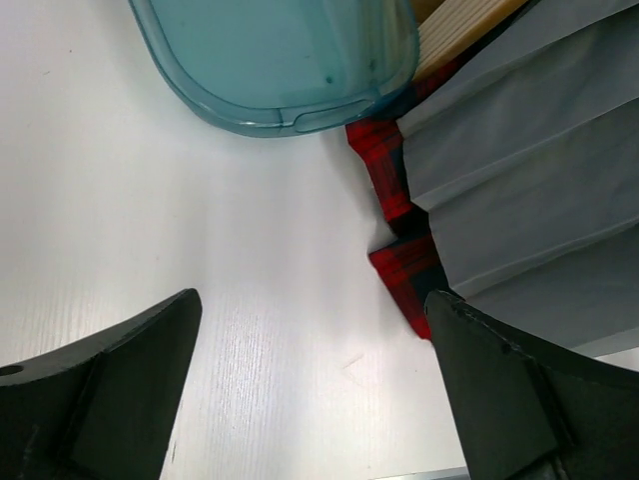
- depth offset the point at x=211, y=219 relative to the point at x=434, y=292 (m): 0.205
- measured depth of the point at x=47, y=174 (m): 0.301
- range to the point at x=266, y=54 (m): 0.379
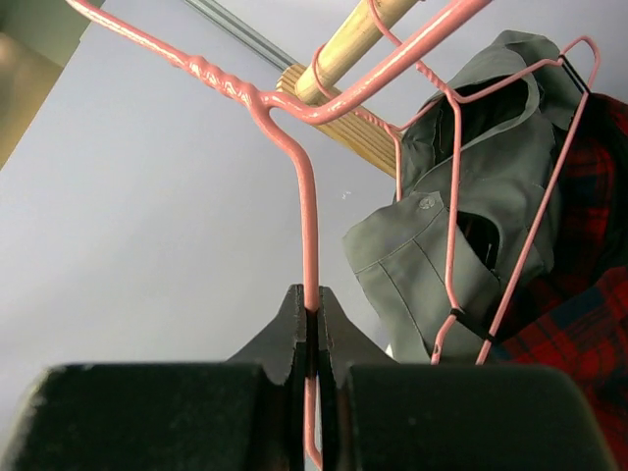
- depth offset the point at x=525, y=217 relative to the point at x=246, y=438 (m): 0.325
- measured depth of the point at x=409, y=174 (m): 0.421
- range to the point at x=439, y=308 (m): 0.337
